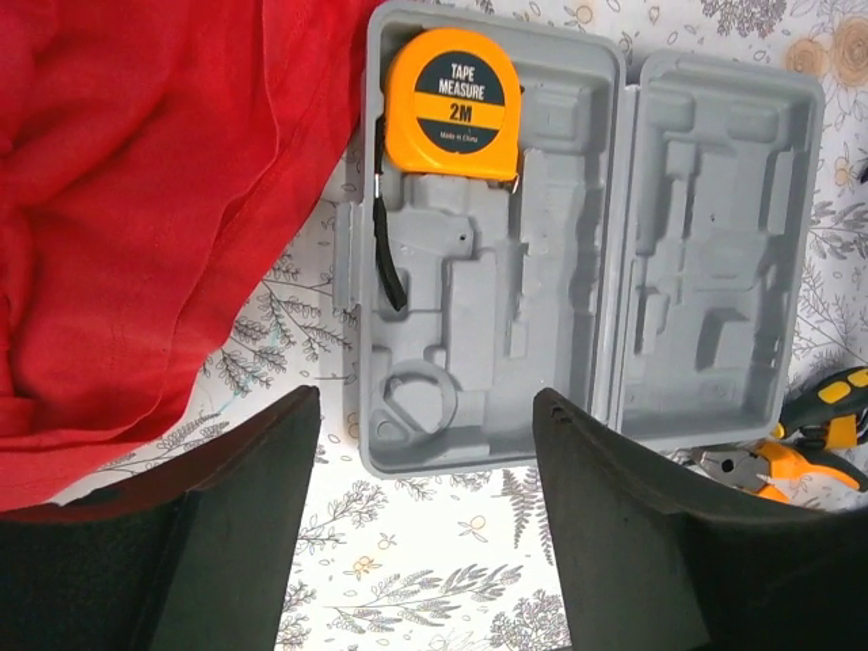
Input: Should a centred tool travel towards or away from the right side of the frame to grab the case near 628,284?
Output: towards
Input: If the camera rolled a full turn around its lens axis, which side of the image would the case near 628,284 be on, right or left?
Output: right
